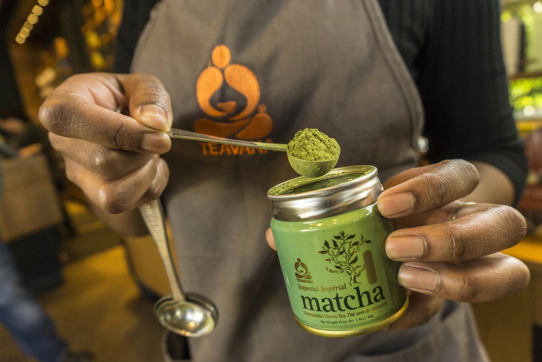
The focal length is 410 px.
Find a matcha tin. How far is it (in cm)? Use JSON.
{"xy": [336, 252], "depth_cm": 18.6}
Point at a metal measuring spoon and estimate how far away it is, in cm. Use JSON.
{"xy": [294, 161], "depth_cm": 20.4}
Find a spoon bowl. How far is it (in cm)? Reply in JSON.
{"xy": [187, 314], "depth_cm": 27.3}
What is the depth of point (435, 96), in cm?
29.9
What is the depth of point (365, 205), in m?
0.191
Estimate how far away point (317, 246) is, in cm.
18.8
